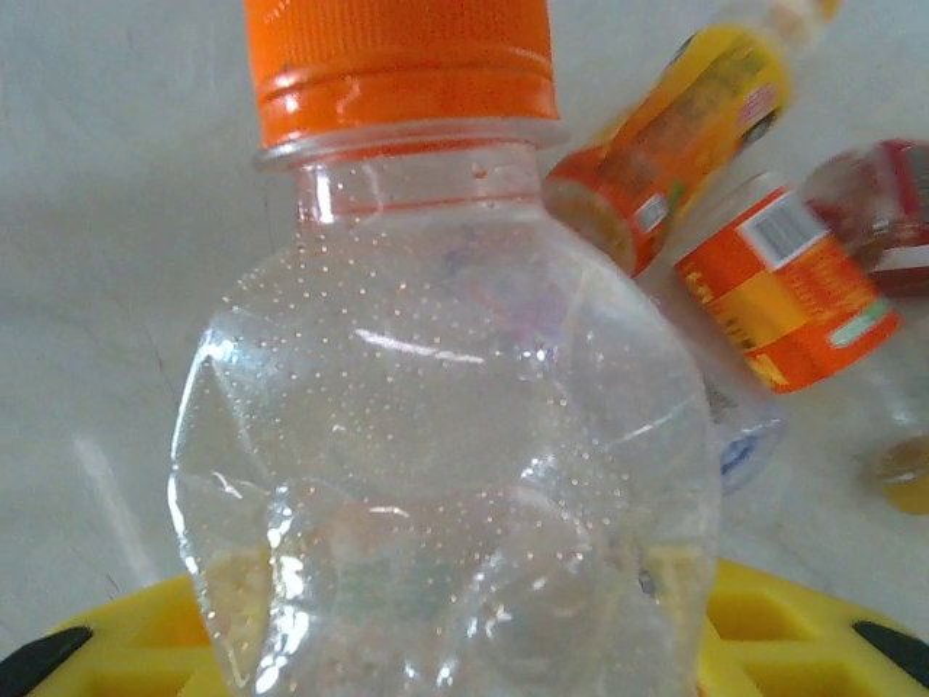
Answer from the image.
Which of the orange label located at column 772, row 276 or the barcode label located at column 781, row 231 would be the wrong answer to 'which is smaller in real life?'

the orange label

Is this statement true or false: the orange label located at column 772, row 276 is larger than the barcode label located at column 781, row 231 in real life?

true

